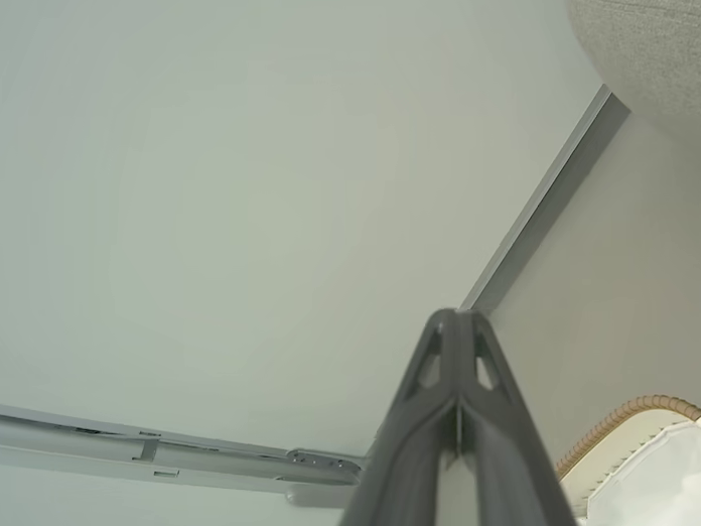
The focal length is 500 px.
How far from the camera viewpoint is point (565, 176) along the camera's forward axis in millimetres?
796

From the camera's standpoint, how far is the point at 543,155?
70.5 centimetres

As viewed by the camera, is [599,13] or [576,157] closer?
[599,13]

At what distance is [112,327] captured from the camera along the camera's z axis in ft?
2.666

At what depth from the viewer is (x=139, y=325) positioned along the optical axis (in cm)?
81.5

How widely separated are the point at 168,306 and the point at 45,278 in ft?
0.521

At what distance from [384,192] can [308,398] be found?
42.5 centimetres

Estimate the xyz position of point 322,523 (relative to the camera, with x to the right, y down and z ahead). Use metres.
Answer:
(-0.047, 0.452, 0.858)

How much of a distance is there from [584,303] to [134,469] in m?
0.743

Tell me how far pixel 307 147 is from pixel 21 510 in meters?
0.634

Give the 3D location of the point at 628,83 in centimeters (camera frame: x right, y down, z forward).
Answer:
(19.2, -12.6, 31.9)

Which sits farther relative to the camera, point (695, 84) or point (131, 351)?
point (131, 351)

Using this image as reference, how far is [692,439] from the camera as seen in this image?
0.369 metres

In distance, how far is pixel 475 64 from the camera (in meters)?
0.636

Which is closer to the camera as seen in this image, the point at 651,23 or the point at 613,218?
the point at 651,23

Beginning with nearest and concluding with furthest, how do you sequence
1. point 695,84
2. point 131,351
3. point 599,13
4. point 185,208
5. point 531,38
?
point 695,84 → point 599,13 → point 531,38 → point 185,208 → point 131,351

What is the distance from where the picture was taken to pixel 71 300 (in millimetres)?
780

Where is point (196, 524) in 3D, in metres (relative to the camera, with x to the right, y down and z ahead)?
(-0.233, 0.402, 0.789)

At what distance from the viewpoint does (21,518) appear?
0.726 meters

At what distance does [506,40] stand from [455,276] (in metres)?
0.362

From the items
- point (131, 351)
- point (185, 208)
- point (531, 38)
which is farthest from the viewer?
point (131, 351)

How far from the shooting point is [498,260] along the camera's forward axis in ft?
2.617

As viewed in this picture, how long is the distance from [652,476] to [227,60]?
0.642 metres
